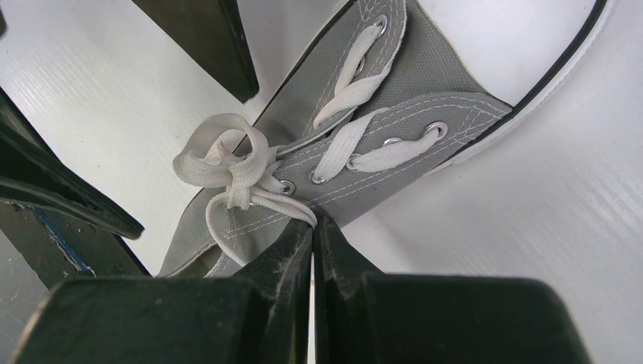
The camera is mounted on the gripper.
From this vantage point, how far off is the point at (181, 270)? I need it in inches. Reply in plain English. Seen from the camera, the point at (181, 270) lies at a depth of 7.0 inches.
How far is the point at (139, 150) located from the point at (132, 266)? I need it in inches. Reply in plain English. Straight-line distance, the point at (139, 150) to the point at (132, 266): 4.3 inches.
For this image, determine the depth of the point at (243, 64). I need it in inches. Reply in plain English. From where the picture was taken, the point at (243, 64) is about 5.7 inches away.
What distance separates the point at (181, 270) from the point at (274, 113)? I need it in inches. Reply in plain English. The distance from the point at (181, 270) to the point at (274, 113) is 3.9 inches.
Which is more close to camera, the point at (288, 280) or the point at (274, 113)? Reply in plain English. Between the point at (274, 113) and the point at (288, 280), the nearer to the camera turns out to be the point at (288, 280).
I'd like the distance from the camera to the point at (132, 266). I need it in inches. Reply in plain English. The depth of the point at (132, 266) is 11.2 inches.
